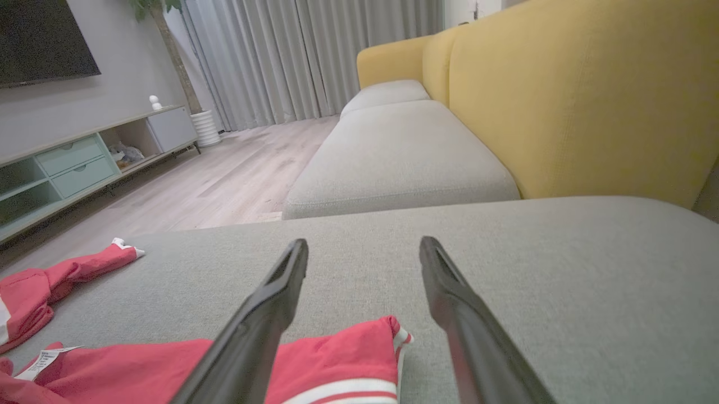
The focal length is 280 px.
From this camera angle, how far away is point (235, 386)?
58 mm

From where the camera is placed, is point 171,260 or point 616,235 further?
point 171,260

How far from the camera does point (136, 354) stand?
0.27m

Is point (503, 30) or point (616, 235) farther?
point (503, 30)

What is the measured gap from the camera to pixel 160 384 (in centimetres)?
24.5

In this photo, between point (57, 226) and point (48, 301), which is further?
point (57, 226)

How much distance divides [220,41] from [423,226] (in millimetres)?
4104

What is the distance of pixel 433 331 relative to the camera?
0.826ft

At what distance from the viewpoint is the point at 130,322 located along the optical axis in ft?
1.07

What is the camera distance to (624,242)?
0.32 meters

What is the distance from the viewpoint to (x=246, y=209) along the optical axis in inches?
59.98

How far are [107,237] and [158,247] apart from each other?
1.47m

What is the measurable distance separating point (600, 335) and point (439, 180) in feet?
1.43

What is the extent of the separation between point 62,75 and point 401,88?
249.7 cm

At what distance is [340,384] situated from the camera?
199mm

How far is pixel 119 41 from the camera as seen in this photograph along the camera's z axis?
2.40 m

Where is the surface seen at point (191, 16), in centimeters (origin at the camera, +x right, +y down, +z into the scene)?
(-201.1, -249.0, 319.7)

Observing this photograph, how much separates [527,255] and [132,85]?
3485mm

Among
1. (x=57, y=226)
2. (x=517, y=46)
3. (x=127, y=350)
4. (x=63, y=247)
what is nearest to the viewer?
(x=127, y=350)

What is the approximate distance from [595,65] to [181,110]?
3.22m

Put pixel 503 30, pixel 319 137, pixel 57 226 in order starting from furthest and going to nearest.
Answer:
pixel 319 137 → pixel 57 226 → pixel 503 30

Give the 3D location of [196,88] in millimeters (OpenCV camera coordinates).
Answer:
(-1963, -1641, 3274)

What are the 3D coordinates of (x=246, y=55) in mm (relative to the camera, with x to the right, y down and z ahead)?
(-1409, -2101, 3392)
